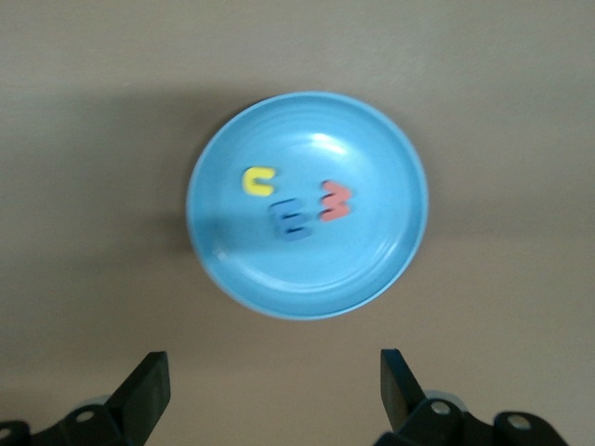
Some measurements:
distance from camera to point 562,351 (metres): 0.39
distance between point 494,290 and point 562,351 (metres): 0.12
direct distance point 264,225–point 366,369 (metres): 0.20
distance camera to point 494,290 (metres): 0.36
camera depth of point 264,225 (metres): 0.32
